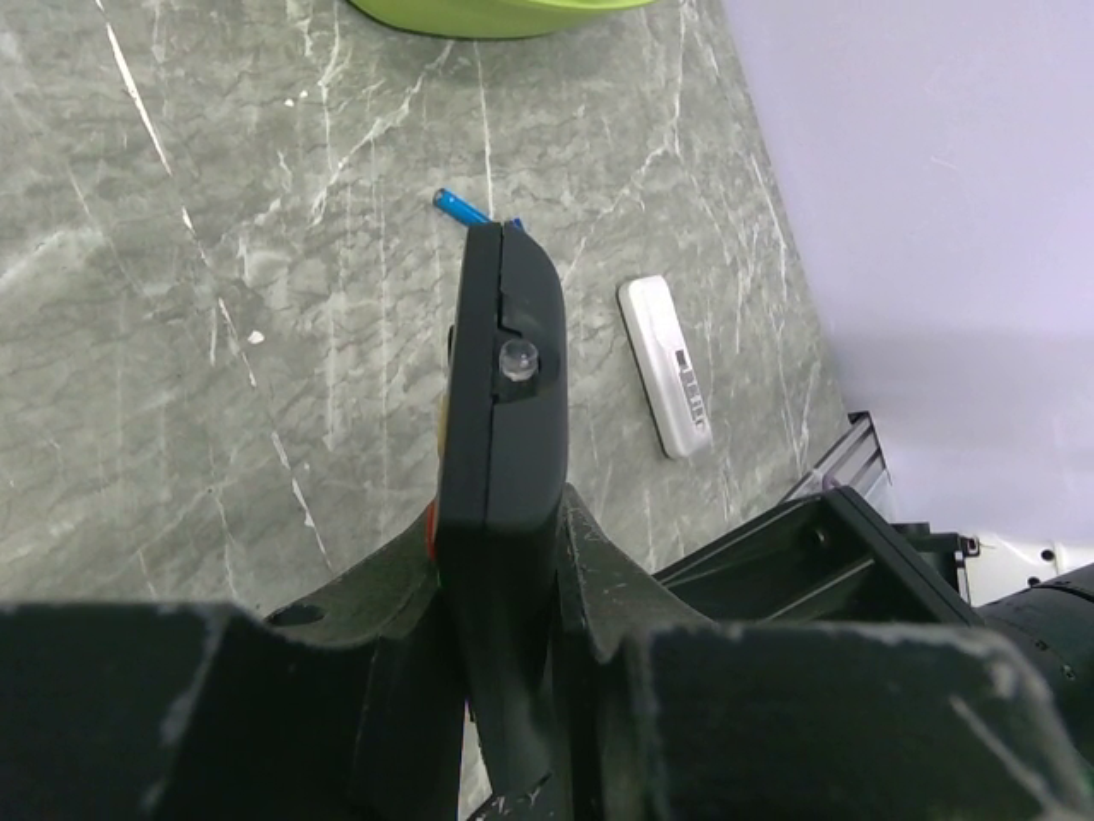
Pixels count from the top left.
length (the white remote): 5.2 inches
the white remote range from camera: 18.7 inches
